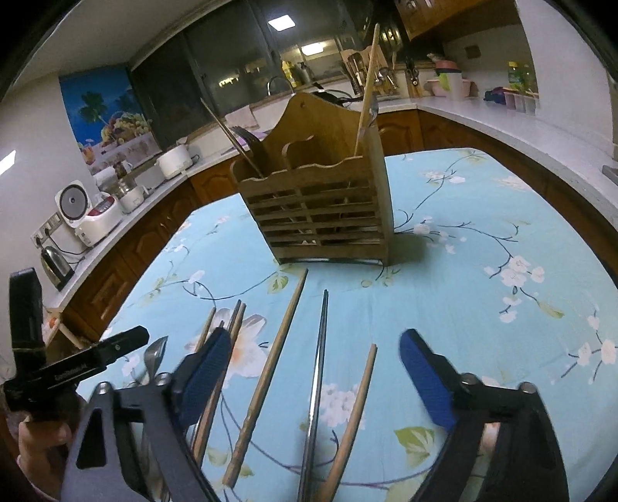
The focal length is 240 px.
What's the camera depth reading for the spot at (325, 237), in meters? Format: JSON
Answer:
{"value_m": 0.248}
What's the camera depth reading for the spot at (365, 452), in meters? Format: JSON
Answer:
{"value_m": 0.117}
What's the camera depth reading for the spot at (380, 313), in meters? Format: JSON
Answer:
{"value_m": 0.199}
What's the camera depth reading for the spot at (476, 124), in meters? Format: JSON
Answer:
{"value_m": 0.444}
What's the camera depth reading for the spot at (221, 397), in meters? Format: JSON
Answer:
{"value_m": 0.178}
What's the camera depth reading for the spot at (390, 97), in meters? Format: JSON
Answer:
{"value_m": 1.198}
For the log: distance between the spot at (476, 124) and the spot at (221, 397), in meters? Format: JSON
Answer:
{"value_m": 0.766}
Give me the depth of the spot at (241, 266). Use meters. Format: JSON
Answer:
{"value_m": 0.328}
